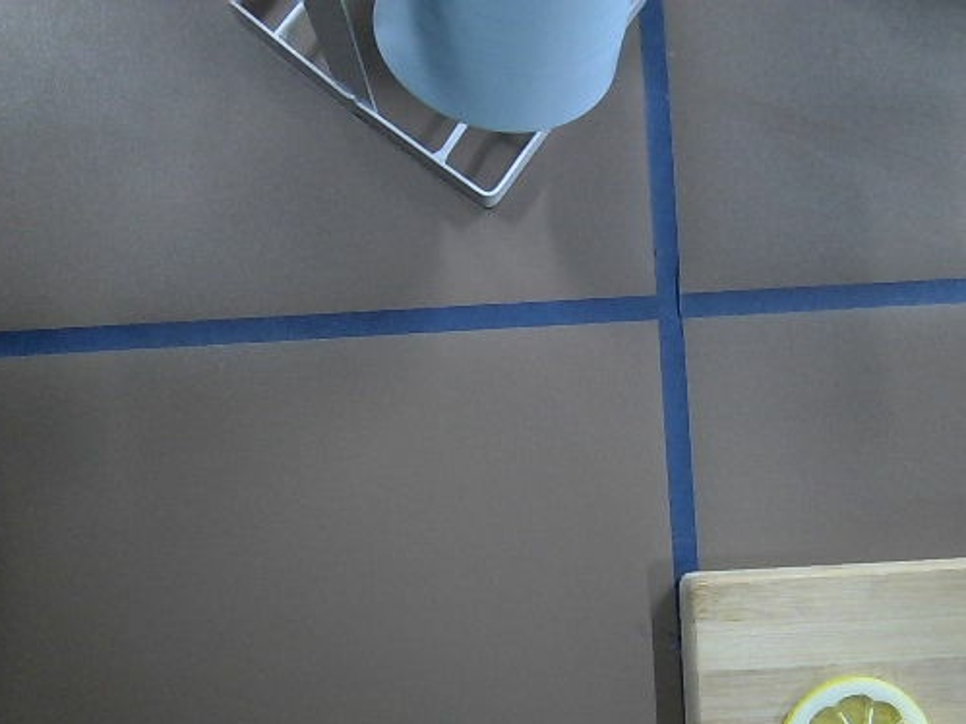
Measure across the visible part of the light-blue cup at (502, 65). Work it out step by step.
True size ≈ 6.5 cm
Opposite edges: (390, 65), (614, 65)
Size in the image = 614 − 390 = 224 px
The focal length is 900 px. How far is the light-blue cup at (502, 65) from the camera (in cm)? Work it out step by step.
Distance = focal length × true size / size in the image = 900 × 6.5 / 224 = 26.1 cm
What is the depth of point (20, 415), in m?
0.351
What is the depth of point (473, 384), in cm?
35.6
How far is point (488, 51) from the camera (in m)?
0.240
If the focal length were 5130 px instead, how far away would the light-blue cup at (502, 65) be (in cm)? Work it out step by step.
Distance = focal length × true size / size in the image = 5130 × 6.5 / 224 = 148.9 cm
